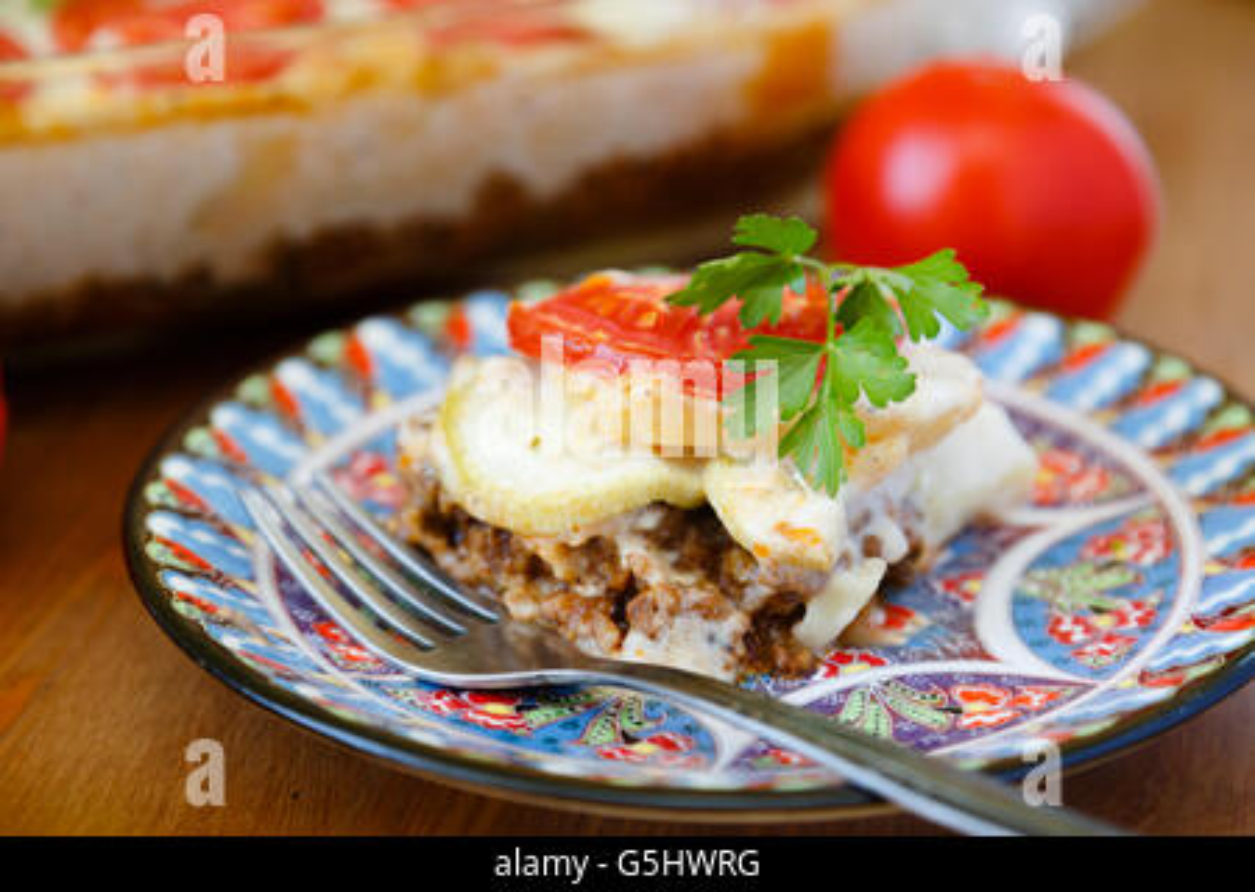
How long do you think the tomato slice at (651, 321) is (centimeters)? Round it. Write numbers in words.
Five centimetres.

how far away is the moussaka slice at (681, 491) from the camera in this shot
(Unit: centimeters) Round it. Write numbers in words.
Thirty-nine centimetres.

If you measured the moussaka slice at (681, 491) with a tape, what would you get along its longest side (centimeters)? Round it. Write numbers in words.
Ten centimetres.

In this image, is the parsley sprig narrower than 3.8 centimetres? Yes or no?
No.

